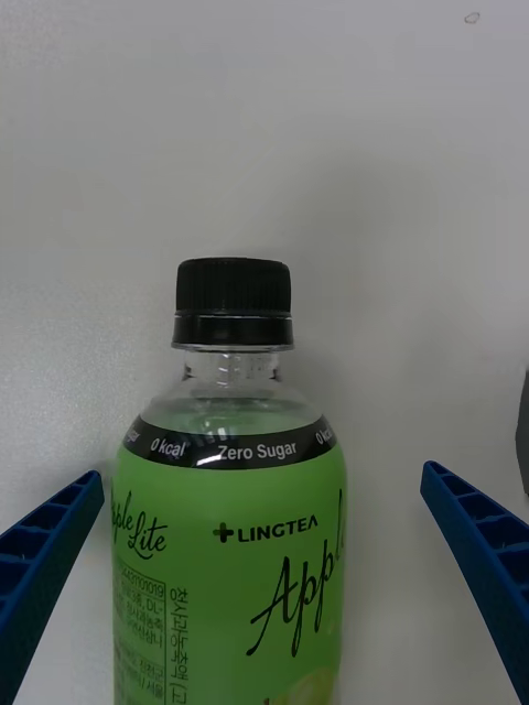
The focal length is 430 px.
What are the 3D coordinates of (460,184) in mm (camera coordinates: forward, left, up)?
(161, -74, 64)

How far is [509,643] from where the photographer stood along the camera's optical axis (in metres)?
0.090

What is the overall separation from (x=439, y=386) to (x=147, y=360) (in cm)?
10.9

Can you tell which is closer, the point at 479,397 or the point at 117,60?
the point at 117,60

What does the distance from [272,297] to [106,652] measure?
138 mm

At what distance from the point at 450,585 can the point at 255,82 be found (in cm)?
20.4

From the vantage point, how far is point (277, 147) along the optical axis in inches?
5.81

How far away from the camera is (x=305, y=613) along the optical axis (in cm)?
9.6

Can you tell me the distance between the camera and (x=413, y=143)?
6.16 inches

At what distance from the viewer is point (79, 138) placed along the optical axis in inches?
5.36

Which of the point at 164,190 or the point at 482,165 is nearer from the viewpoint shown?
the point at 164,190

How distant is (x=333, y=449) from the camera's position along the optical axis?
0.354 ft

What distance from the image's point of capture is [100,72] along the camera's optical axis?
0.136m

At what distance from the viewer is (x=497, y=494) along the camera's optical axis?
0.573 feet

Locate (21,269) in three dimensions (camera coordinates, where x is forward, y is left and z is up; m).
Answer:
(0.136, 0.077, 0.027)

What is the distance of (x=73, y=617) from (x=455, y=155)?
214 millimetres

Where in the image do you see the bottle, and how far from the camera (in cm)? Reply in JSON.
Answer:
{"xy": [231, 551], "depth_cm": 8.9}

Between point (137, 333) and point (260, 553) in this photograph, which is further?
point (137, 333)
